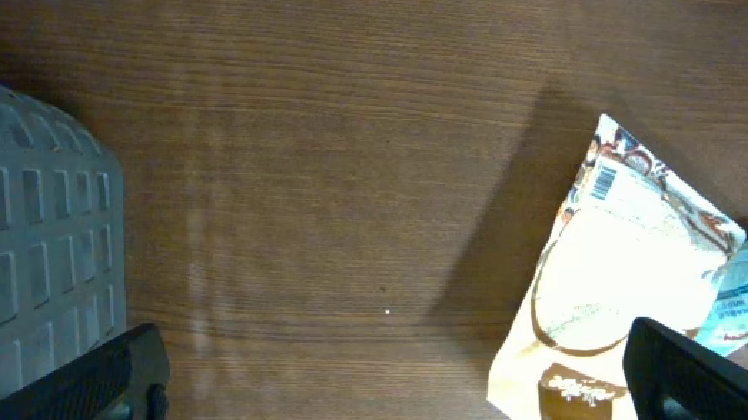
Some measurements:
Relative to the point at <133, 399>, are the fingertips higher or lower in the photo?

The fingertips are higher in the photo.

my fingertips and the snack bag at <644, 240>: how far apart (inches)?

11 inches, roughly.

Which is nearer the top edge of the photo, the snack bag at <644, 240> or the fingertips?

The snack bag at <644, 240> is nearer the top of the photo than the fingertips.

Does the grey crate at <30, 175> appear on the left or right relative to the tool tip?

Left, judging by the image.

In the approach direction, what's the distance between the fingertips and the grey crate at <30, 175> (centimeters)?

The grey crate at <30, 175>: 12 centimeters.

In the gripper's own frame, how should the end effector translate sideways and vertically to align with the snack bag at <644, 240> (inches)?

It's 7 inches right and 4 inches down.

